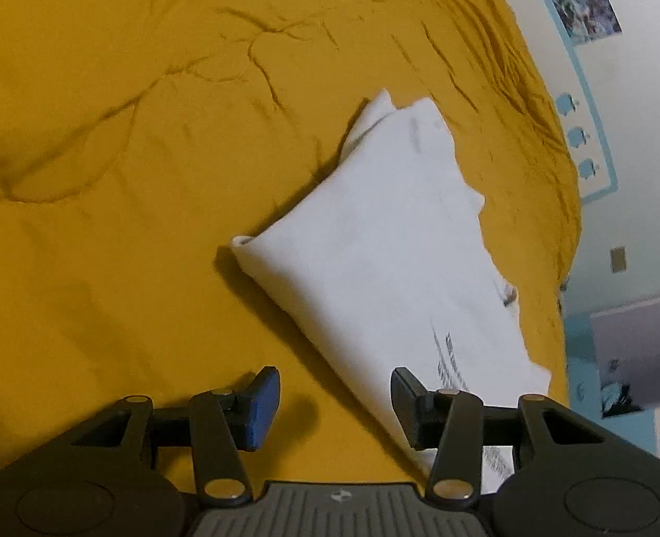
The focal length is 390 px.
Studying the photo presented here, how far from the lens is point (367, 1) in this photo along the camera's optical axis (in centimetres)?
38.9

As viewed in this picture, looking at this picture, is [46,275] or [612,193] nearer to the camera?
[46,275]

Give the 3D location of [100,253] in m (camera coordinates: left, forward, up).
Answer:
(0.072, 0.107, 0.005)

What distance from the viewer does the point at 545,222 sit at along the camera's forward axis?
128.5 centimetres

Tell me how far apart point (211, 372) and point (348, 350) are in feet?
0.20

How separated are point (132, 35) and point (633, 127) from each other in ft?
6.69

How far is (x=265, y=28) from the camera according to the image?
0.695 ft

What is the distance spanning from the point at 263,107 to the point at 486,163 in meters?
0.63

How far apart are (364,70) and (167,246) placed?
0.27 meters

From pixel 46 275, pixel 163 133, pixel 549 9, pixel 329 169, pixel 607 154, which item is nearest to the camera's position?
pixel 46 275

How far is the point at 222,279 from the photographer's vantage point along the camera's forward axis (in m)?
0.15

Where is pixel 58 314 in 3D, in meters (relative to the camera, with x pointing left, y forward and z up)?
(0.078, 0.092, -0.013)

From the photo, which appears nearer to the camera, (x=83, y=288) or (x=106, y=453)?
(x=106, y=453)

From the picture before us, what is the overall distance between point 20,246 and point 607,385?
8.136ft

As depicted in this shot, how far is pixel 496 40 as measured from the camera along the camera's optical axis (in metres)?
1.08

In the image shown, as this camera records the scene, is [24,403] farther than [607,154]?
No

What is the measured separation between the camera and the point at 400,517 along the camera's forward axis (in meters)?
0.05

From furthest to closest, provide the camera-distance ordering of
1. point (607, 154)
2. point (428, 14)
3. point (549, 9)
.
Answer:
point (607, 154)
point (549, 9)
point (428, 14)

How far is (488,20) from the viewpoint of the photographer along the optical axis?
105.0 cm

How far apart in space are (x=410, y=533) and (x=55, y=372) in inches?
3.78

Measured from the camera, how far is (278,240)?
157 mm

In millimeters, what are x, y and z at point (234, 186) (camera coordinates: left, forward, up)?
(41, 163, 36)

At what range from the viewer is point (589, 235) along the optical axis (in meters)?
1.78
